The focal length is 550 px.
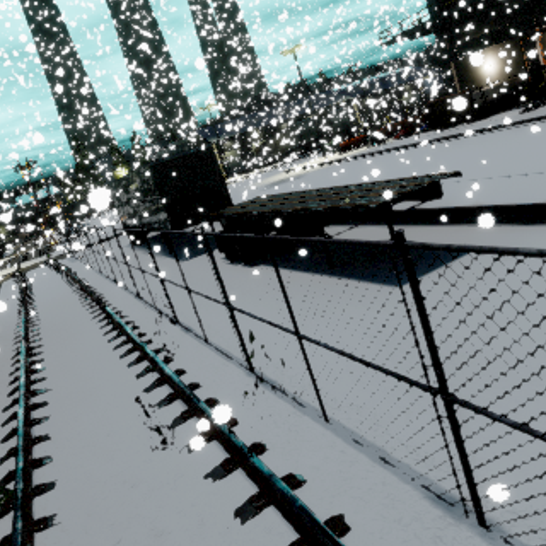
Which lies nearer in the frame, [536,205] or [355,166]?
[536,205]

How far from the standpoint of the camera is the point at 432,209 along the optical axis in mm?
13794

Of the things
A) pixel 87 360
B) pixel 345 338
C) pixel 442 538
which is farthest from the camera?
pixel 87 360

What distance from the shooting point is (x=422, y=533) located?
3.81 meters

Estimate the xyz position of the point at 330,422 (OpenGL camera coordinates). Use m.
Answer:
(0.59, -1.52, -5.65)

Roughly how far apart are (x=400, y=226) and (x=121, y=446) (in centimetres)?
1066

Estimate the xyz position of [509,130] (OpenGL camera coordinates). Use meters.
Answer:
(11.78, 7.13, -26.85)

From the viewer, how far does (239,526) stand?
449cm

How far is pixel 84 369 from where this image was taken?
1016 centimetres

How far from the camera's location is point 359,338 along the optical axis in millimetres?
7917

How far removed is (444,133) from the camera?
33.9m

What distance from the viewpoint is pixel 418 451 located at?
483 cm

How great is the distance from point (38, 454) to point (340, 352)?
4620 mm

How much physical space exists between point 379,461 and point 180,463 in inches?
85.5

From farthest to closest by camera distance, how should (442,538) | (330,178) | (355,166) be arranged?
(355,166) → (330,178) → (442,538)

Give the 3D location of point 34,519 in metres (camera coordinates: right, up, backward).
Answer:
(-2.38, -2.46, -5.59)

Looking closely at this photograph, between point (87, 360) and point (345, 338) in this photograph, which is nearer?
point (345, 338)

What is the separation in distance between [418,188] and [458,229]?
10.2 feet

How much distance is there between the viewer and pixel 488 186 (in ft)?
45.9

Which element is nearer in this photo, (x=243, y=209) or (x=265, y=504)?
(x=265, y=504)

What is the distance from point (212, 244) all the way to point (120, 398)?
1556cm

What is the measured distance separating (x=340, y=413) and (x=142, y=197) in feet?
67.2

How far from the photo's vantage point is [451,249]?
289 cm
